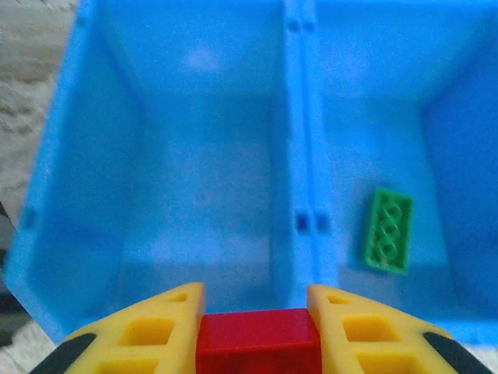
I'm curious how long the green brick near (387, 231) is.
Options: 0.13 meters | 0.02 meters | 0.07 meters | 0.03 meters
0.07 meters
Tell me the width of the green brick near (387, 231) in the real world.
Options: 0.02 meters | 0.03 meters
0.03 meters
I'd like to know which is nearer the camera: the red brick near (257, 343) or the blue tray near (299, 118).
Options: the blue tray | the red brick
the red brick
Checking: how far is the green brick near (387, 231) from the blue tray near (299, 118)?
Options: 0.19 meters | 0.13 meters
0.13 meters
